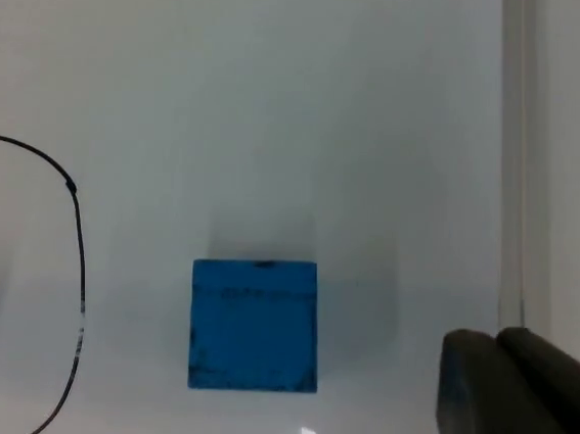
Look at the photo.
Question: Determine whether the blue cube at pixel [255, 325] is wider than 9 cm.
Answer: no

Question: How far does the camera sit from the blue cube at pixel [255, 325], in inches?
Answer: Its depth is about 9.7 in.

